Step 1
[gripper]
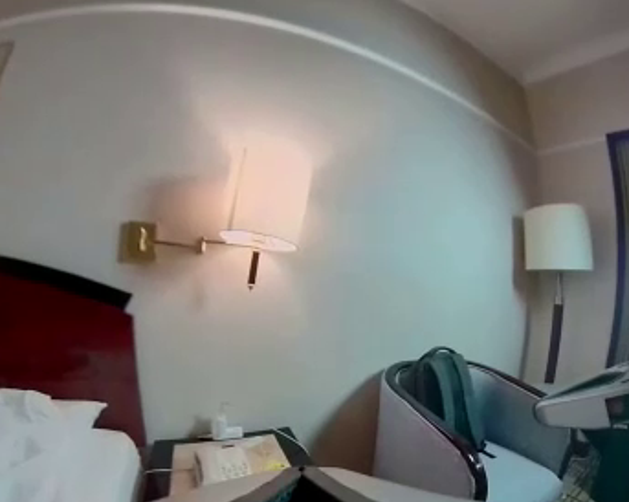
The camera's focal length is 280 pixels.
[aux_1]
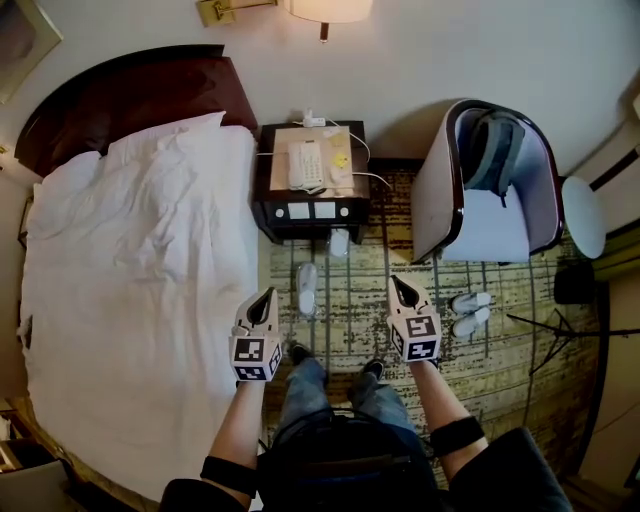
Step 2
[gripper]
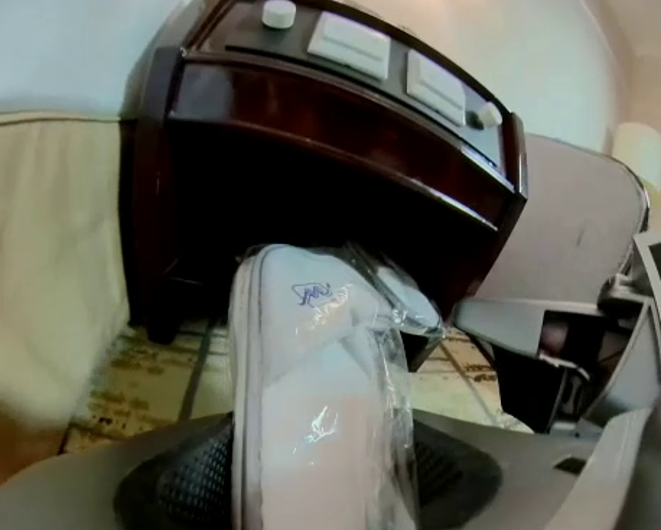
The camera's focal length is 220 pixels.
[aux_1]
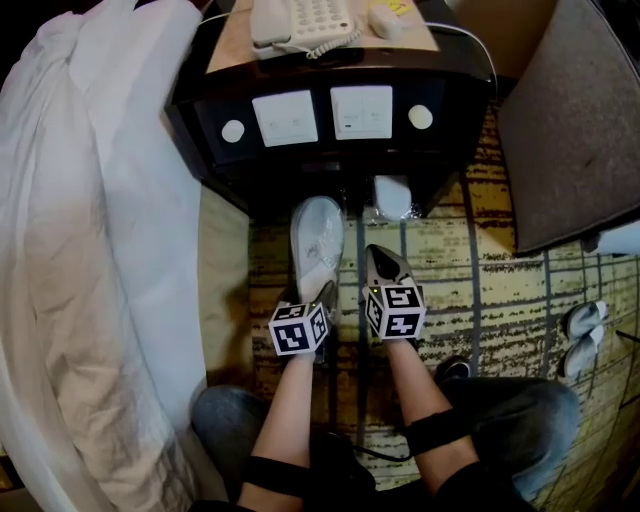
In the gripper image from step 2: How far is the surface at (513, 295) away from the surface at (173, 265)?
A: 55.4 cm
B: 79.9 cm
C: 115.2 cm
B
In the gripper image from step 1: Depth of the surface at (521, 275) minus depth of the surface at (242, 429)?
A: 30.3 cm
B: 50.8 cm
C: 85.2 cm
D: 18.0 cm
C
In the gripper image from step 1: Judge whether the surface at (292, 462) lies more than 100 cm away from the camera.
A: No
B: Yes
A
